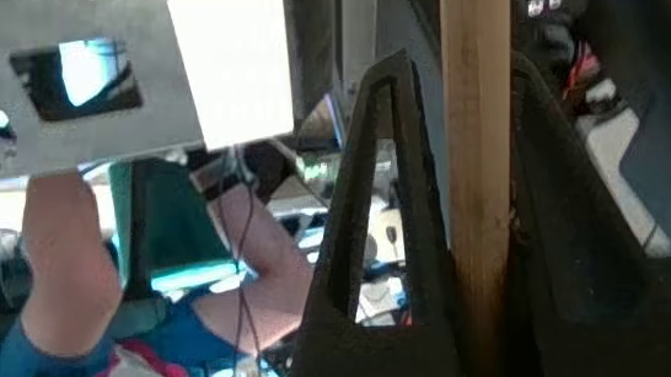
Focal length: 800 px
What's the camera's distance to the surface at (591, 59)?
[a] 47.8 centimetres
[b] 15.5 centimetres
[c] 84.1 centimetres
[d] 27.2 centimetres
[a] 47.8 centimetres
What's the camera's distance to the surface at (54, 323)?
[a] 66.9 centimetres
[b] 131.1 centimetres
[b] 131.1 centimetres
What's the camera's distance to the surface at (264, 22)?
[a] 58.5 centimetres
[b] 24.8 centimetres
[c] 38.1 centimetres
[c] 38.1 centimetres
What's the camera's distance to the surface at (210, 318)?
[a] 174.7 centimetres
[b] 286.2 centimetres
[a] 174.7 centimetres
